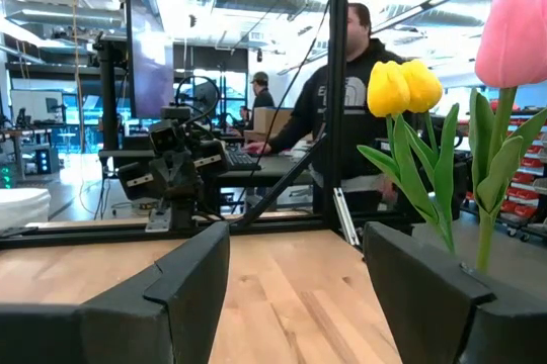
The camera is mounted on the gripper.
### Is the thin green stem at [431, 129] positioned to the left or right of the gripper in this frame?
right

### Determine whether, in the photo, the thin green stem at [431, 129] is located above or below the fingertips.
above

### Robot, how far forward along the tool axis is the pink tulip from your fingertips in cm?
7.5

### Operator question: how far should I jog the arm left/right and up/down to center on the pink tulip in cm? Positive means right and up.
11.5, 7.4

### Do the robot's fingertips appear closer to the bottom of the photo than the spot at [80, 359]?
no

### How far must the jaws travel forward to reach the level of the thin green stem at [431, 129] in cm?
18.2

